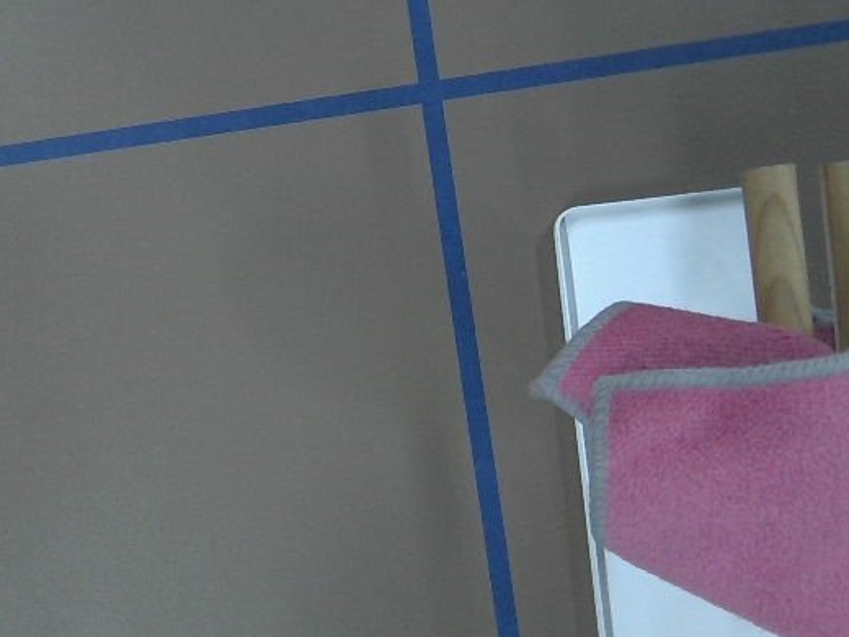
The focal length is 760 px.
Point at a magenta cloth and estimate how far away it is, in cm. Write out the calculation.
Location: (727, 428)
Edge pixels: (702, 316), (702, 595)
Span in the image = 595 − 316 = 279 px
Real span ≈ 8.1 cm
Distance = focal length × real span ÷ span in the image = 760 × 8.1 ÷ 279 = 22.1 cm
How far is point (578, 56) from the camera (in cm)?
36.2
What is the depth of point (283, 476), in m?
0.37
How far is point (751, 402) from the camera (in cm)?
20.7
